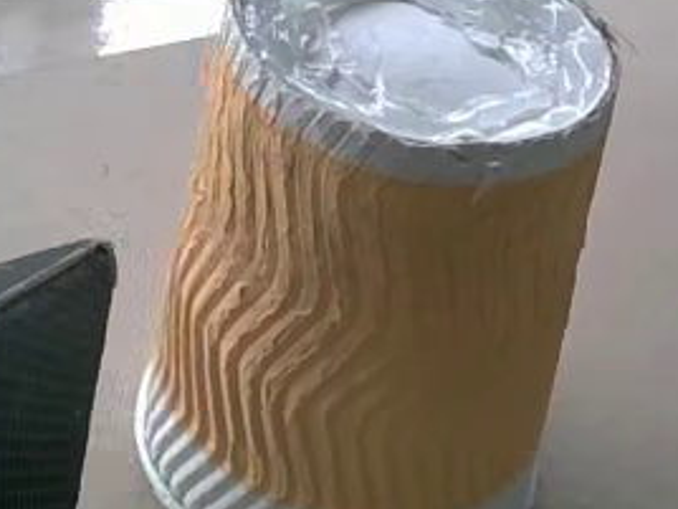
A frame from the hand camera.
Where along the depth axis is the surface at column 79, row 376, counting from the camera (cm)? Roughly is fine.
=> 9 cm
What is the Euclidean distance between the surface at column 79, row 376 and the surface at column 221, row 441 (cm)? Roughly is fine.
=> 6 cm
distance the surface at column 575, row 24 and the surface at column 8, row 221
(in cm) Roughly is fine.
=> 13 cm
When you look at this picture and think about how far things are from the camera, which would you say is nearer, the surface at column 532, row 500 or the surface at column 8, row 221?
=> the surface at column 532, row 500
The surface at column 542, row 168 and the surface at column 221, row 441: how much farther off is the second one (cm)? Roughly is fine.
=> 3 cm
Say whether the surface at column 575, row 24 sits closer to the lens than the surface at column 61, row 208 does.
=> yes
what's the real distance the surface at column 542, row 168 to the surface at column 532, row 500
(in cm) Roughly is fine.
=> 7 cm
